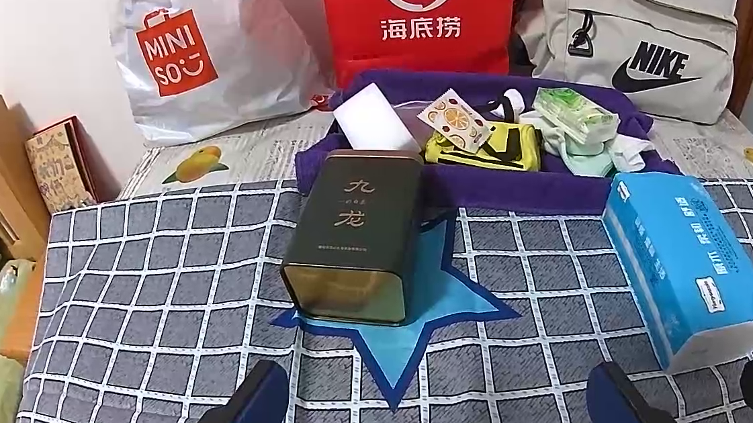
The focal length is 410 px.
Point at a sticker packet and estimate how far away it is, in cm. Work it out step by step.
Pixel: (455, 120)
Edges: (433, 102), (482, 145)
Span in the image = sqrt((482 - 433)^2 + (145 - 102)^2) = 65 px
True span ≈ 6.3 cm
Depth = focal length * true span / span in the image = 410 * 6.3 / 65 = 39.7 cm
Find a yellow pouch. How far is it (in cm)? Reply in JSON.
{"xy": [485, 150], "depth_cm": 38.0}
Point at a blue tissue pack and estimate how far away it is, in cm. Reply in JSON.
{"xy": [687, 268], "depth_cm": 24.2}
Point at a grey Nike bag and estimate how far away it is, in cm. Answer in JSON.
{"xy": [640, 50], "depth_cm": 44.0}
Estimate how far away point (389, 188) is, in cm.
28.4
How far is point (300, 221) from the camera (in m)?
0.266
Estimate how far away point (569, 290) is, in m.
0.303
